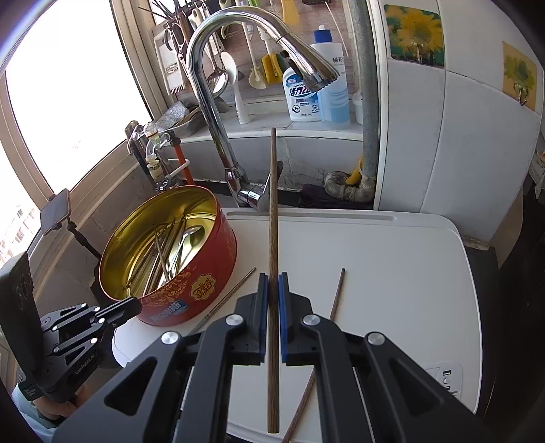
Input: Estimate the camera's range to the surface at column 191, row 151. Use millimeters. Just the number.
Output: 587
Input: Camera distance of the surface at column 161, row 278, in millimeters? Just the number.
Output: 342
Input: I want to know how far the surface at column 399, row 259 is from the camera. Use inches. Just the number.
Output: 10.8
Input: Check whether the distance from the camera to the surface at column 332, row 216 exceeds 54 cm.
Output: No.
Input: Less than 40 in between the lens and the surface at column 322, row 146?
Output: Yes.
